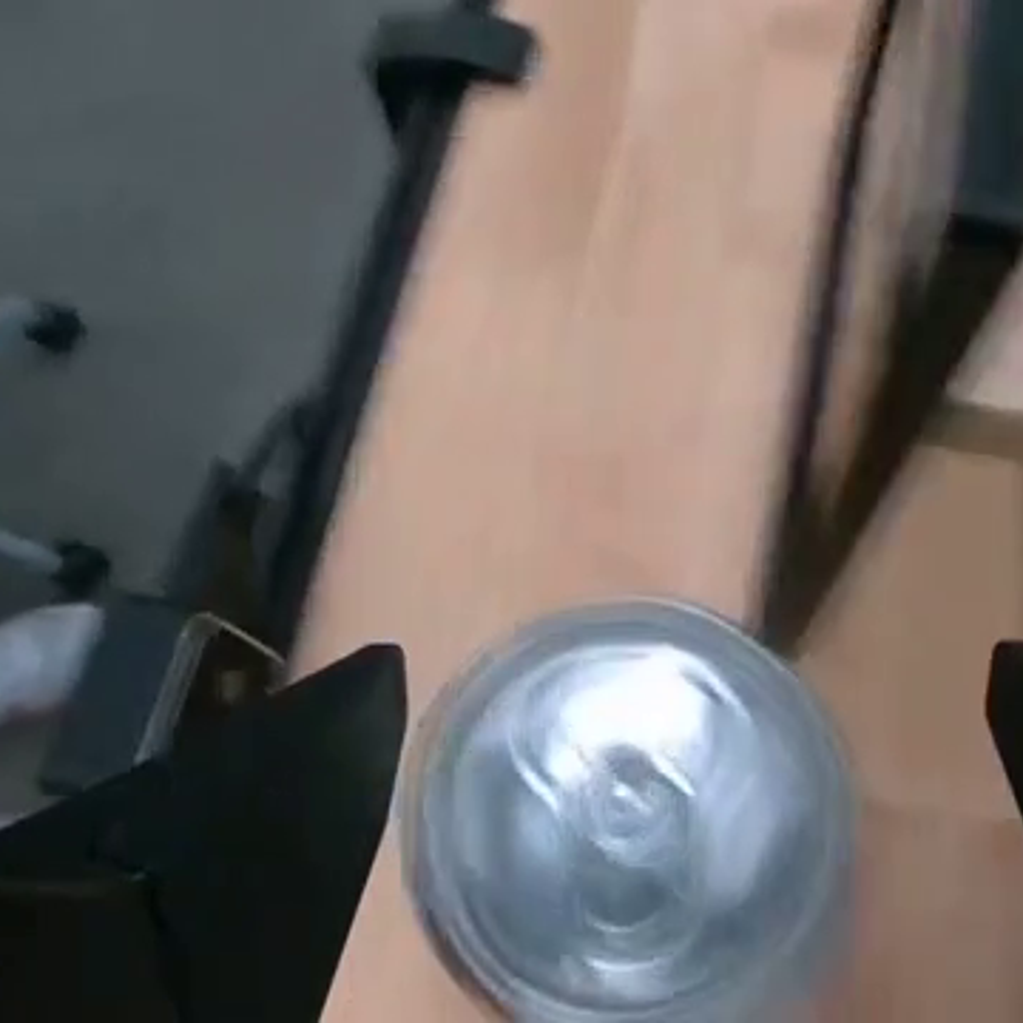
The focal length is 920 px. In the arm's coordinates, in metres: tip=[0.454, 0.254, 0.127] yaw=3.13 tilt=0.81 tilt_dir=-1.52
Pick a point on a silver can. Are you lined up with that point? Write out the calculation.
Silver can: pixel (623, 805)
Where the gripper would land if lowered vertically: (704, 701)
Offset right in the image ≈ -0.011 m
Offset up in the image ≈ -0.014 m
Image right, in the arm's axes = (cos(yaw), sin(yaw)) = (cos(3.13), sin(3.13)) = (-1.000, 0.012)
Image up, in the arm's axes = (-sin(yaw), cos(yaw)) = (-0.012, -1.000)
Move = offset right × image right + offset up × image up = -0.011 × (-1.000, 0.012) + (-0.014) × (-0.012, -1.000) = (0.011, 0.014) m
Target = tip + move = (0.454, 0.254) + (0.011, 0.014) = (0.465, 0.268) m
Length of the move = √(0.011² + 0.014²) = 0.018 m
Lined up (within 0.02 m)? 0.018 < 0.02, so yes
